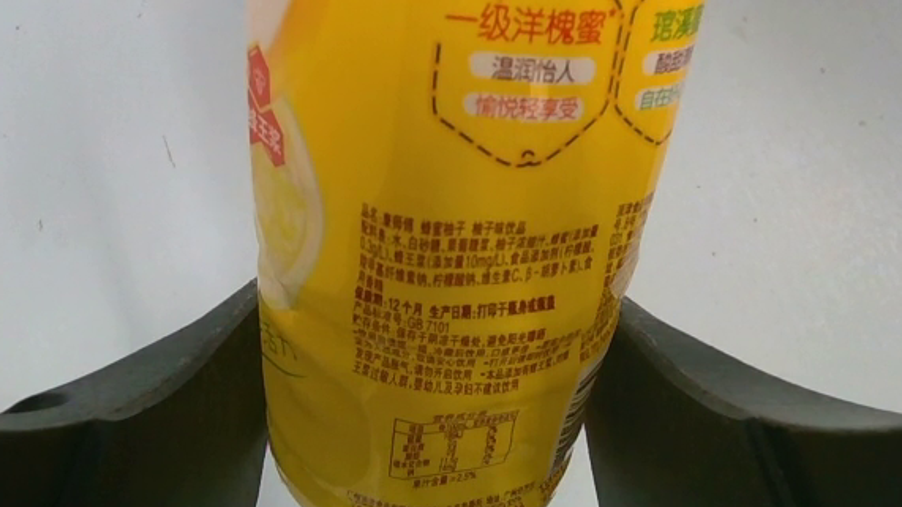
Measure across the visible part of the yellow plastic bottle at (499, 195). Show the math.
Real size ≈ 5.5 cm
Opposite edges: (256, 195), (651, 195)
Size in pixels = 651 - 256 = 395 px
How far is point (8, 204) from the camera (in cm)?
48.9
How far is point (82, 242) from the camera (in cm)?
45.0
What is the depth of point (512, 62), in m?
0.07
